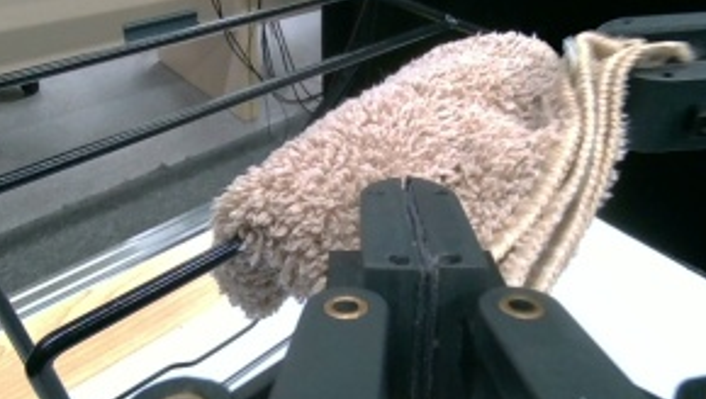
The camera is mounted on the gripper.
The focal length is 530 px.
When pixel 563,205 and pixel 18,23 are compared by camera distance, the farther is pixel 18,23.
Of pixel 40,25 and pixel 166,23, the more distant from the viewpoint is pixel 166,23.
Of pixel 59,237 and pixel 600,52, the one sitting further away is pixel 59,237.
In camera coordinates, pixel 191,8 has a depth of 1421 mm.
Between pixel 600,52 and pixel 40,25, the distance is 1337 mm.
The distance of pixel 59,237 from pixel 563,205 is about 1398 mm.
